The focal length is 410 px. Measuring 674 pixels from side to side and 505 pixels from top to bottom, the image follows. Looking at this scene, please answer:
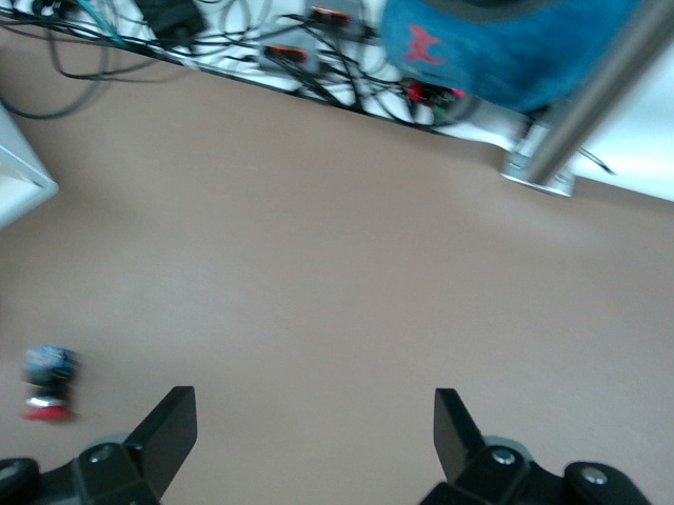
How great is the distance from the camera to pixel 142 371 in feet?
1.557

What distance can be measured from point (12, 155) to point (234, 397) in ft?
1.295

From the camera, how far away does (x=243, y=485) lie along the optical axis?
1.413ft

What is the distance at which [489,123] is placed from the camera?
0.549m

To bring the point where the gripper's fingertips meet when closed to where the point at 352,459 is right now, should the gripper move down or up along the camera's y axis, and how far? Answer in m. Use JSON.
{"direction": "down", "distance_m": 0.154}

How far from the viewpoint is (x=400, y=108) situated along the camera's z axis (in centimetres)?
57.3

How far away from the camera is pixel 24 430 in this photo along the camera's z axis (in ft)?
1.510

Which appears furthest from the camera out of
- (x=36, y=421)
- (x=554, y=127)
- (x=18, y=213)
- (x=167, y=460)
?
(x=18, y=213)

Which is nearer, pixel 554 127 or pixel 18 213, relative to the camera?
pixel 554 127

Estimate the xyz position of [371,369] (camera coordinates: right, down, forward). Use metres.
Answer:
(0.035, 0.128, 0.462)

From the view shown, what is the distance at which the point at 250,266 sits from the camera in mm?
509

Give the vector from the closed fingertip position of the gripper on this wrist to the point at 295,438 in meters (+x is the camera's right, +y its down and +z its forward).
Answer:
(-0.039, 0.135, 0.279)

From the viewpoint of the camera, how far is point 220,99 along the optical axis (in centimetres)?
59.4

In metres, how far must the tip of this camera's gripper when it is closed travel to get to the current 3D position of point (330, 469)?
0.314

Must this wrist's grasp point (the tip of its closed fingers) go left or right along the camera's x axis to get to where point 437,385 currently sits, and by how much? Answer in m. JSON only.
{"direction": "right", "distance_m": 0.119}

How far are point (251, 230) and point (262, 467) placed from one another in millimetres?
277

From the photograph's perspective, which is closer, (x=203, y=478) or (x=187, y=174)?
(x=203, y=478)

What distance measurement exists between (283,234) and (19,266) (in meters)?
0.348

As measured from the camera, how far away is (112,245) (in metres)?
0.529

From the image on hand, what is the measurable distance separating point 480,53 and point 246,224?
13.45 inches

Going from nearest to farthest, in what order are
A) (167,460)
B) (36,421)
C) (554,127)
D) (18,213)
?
(167,460)
(554,127)
(36,421)
(18,213)

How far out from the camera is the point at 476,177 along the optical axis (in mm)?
532

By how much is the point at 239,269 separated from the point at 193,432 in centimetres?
37.0

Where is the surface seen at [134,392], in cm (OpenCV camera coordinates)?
(-23.8, 15.7, 46.8)

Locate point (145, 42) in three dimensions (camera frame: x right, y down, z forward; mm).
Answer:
(-306, -338, 636)

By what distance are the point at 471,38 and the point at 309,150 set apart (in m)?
0.238

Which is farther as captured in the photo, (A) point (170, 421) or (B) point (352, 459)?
(B) point (352, 459)
